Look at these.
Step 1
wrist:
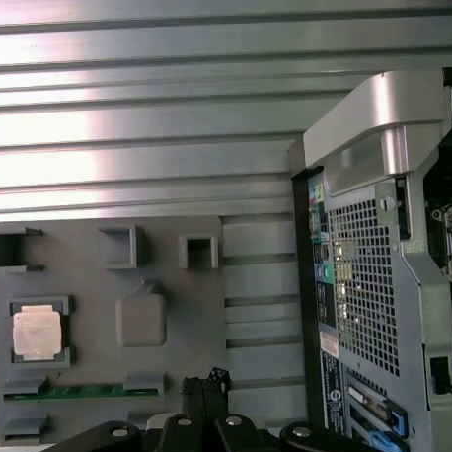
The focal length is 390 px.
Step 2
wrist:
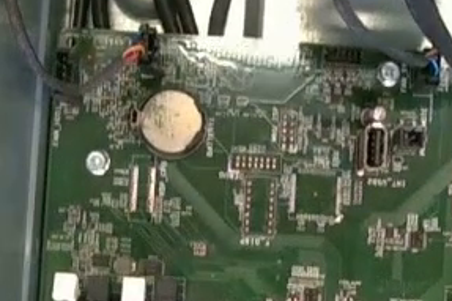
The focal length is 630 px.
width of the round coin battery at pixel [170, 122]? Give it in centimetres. 2.1cm
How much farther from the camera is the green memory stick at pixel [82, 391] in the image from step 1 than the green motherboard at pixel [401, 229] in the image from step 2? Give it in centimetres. 13.9cm
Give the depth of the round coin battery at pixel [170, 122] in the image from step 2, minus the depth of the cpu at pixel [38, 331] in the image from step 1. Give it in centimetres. -15.0cm
